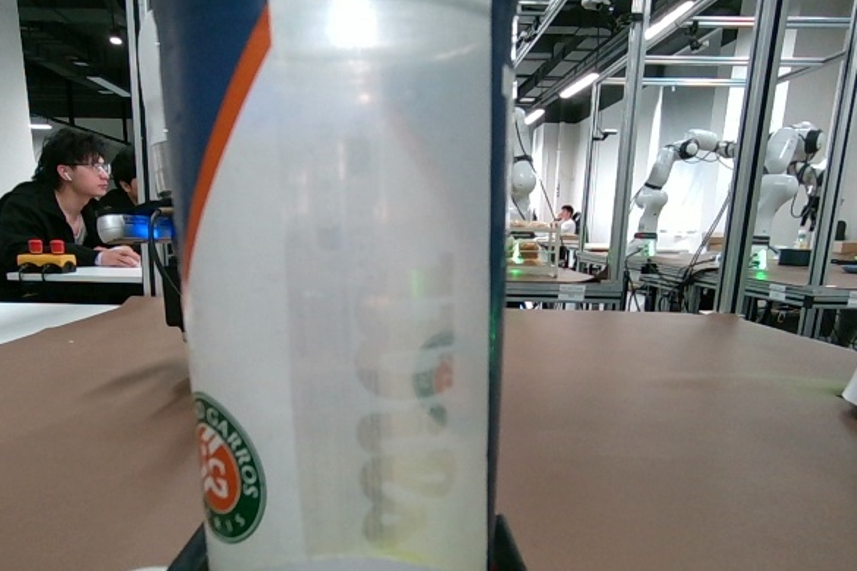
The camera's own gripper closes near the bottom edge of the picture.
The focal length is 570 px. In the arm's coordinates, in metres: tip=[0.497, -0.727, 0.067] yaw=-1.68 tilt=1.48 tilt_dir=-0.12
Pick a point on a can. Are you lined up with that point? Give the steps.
Can: pixel (337, 119)
Where the gripper would land if lowered straight down: below the picture
Error right in the picture ≈ 0.000 m
Error up in the picture ≈ -0.055 m (as if seen from straight overhead; perspective puts the point's pixel above the landing spot)
Picture right, in the arm's axes = (cos(yaw), sin(yaw)) = (cos(-1.68), sin(-1.68)) = (-0.109, -0.994)
Picture up, in the arm's axes = (-sin(yaw), cos(yaw)) = (0.994, -0.109)
Move = error right · picture right + error up · picture up = 0.000 · (-0.109, -0.994) + (-0.055) · (0.994, -0.109) = (-0.055, 0.006) m
New position = tip + move = (0.497, -0.727) + (-0.055, 0.006) = (0.442, -0.721) m
Length of the move = √((-0.055)² + 0.006²) = 0.055 m
Lined up (within 0.02 m)? 0.055 ≥ 0.02, so no
